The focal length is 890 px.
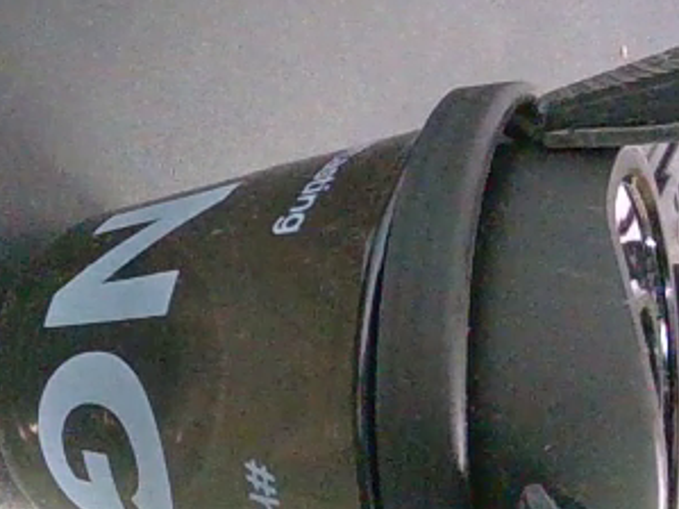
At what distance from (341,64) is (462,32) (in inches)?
3.19

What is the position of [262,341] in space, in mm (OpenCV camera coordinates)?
(-10, 11, 113)

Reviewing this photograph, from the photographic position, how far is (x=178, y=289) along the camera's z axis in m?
0.126

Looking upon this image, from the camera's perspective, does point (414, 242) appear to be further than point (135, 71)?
No

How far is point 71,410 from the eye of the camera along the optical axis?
13.9 cm

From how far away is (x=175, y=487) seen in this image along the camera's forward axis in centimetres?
12.5

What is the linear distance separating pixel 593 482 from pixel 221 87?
0.149 m

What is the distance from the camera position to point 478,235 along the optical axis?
0.107 metres

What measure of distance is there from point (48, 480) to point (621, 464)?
9.6cm

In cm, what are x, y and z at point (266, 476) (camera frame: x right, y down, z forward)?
(-0.9, 2.8, 11.3)

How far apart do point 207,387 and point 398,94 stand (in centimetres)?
19.0

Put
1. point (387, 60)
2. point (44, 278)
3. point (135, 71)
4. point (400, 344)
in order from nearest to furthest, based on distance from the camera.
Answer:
point (400, 344) < point (44, 278) < point (135, 71) < point (387, 60)

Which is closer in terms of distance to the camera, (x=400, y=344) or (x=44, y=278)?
(x=400, y=344)

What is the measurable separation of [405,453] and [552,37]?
0.332 meters

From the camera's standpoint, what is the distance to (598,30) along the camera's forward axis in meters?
0.445

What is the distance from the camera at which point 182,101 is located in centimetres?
21.0

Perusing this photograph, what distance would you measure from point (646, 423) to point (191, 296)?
0.195ft

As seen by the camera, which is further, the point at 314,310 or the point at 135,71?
the point at 135,71

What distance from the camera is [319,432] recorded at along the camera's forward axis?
0.107 m

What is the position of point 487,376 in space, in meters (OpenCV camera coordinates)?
(0.016, 0.013, 0.102)

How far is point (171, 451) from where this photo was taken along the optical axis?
12.4 centimetres

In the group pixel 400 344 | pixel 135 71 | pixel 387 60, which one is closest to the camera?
pixel 400 344

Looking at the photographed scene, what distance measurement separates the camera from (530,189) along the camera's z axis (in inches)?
4.36
